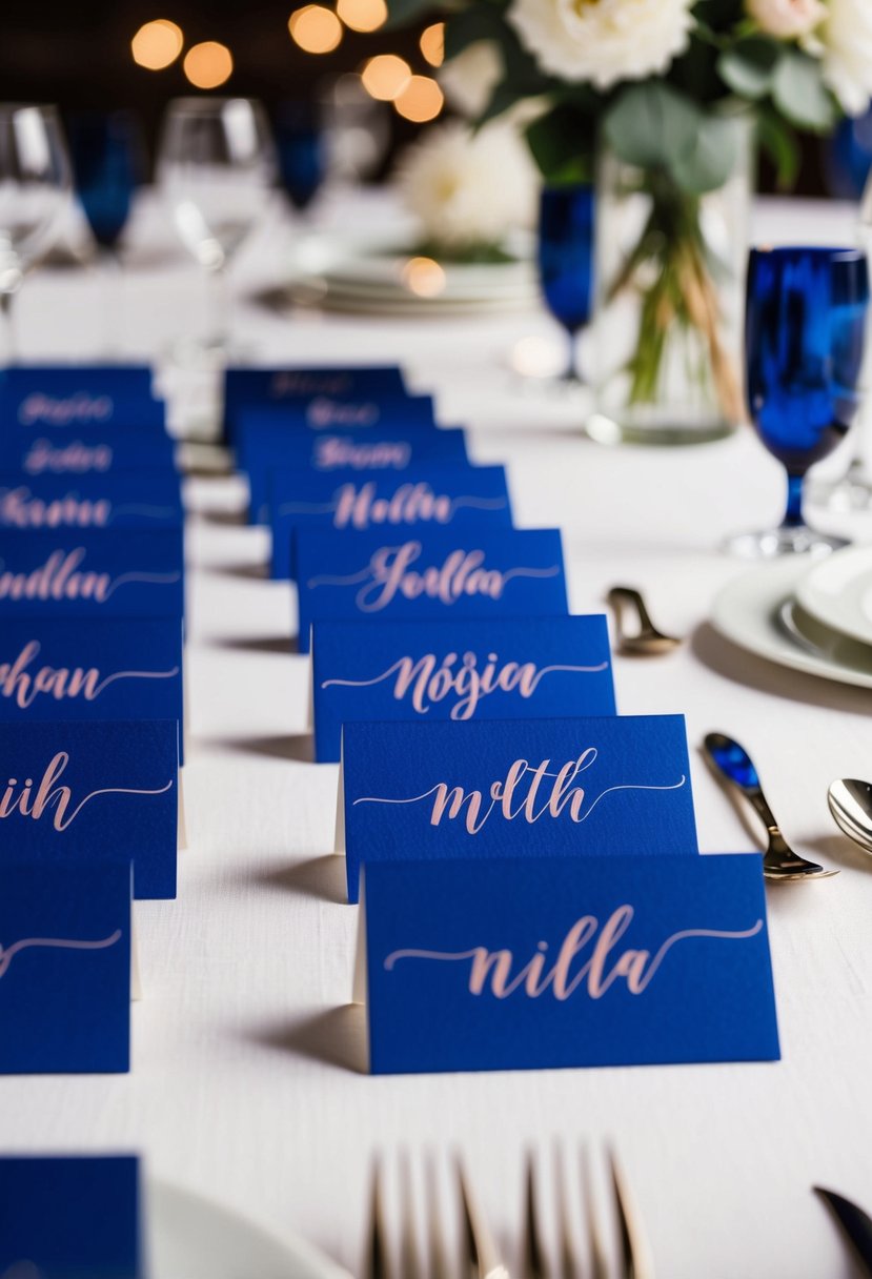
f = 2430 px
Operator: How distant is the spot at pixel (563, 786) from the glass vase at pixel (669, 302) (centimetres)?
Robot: 50.1 centimetres
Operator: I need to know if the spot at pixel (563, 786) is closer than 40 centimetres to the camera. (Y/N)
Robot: N
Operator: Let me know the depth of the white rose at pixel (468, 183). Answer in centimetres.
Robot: 152.5 centimetres
